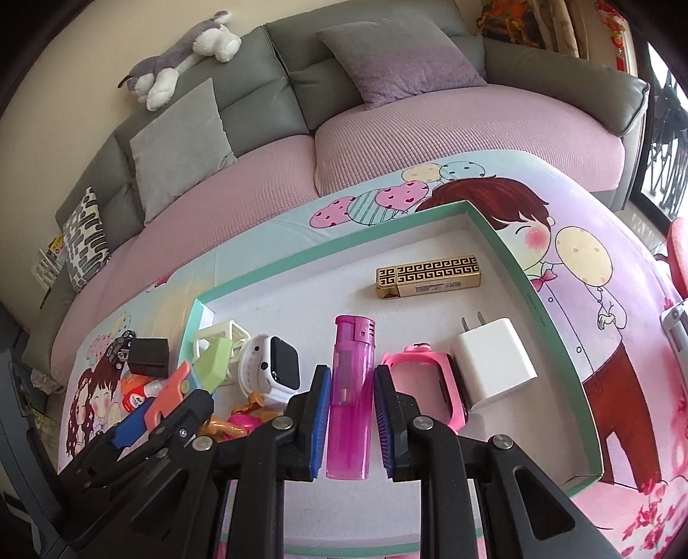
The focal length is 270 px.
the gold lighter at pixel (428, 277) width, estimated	1.0 in
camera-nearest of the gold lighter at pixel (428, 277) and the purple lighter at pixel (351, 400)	the purple lighter
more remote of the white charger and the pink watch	the pink watch
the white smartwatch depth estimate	6.6 in
